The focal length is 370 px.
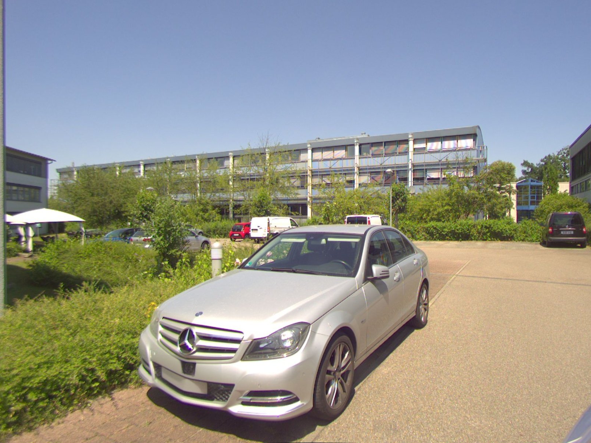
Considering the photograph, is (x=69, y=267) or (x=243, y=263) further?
(x=69, y=267)

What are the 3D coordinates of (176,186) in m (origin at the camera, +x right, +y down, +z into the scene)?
(-14.95, -4.21, 47.21)

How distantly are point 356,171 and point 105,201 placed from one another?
97.7 feet

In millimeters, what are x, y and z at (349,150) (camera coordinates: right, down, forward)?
(6356, -7931, 42204)

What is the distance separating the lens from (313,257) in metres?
5.05

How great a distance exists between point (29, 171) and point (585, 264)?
5639 cm

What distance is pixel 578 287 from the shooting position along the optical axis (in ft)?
25.8

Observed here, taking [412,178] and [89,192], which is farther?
[89,192]

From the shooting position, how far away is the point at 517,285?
804 centimetres

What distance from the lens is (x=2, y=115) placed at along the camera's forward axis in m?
6.43

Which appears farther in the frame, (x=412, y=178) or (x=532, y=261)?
(x=412, y=178)

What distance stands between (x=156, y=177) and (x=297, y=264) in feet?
136

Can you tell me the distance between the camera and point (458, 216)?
1007 inches

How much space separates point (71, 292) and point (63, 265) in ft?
6.14

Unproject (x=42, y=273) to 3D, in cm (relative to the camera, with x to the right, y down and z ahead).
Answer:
(-1068, 213, 1608)

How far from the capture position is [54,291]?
50.4ft

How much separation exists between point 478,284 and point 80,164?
4722cm

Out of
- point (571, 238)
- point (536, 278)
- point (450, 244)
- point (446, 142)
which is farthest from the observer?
point (446, 142)

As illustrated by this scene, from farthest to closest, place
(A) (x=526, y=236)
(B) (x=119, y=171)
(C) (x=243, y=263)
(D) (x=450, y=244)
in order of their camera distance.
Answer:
(B) (x=119, y=171)
(A) (x=526, y=236)
(D) (x=450, y=244)
(C) (x=243, y=263)

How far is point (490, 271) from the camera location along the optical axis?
10.3 meters

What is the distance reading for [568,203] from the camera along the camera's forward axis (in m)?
27.6

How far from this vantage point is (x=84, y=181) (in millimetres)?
43507

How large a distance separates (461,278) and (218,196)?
42.1m
